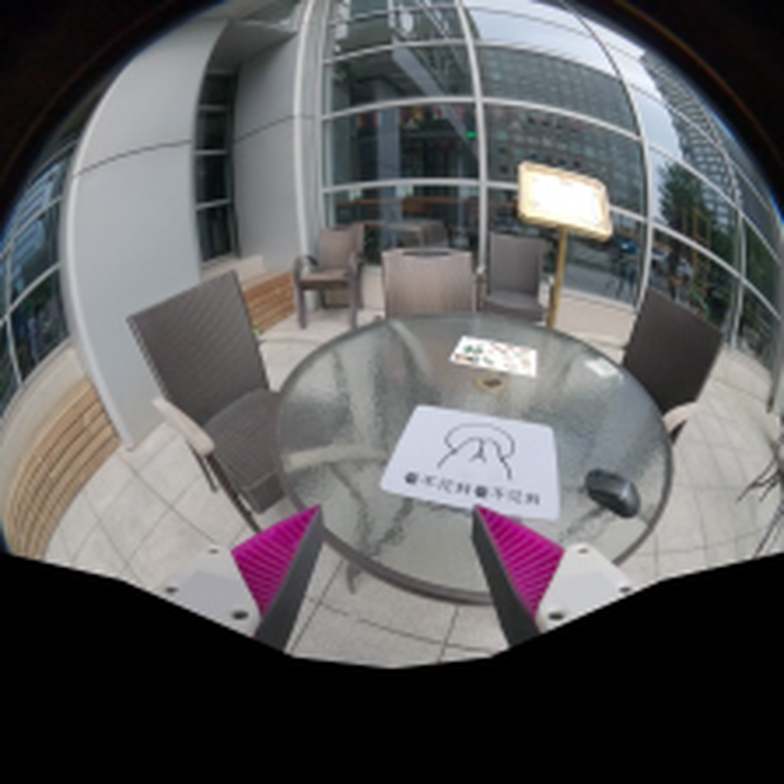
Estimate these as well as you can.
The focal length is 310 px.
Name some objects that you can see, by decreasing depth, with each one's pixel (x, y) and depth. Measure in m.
- brown wicker chair: [337, 257], 3.057 m
- wooden bench: [271, 295], 3.047 m
- brown wicker chair: [512, 260], 2.442 m
- brown wicker chair: [425, 281], 1.591 m
- brown wicker chair: [197, 344], 1.048 m
- lighted sign stand: [551, 197], 0.992 m
- white paper slip: [470, 351], 0.783 m
- white paper slip: [596, 365], 0.717 m
- white paper slip: [453, 460], 0.474 m
- black computer mouse: [610, 491], 0.345 m

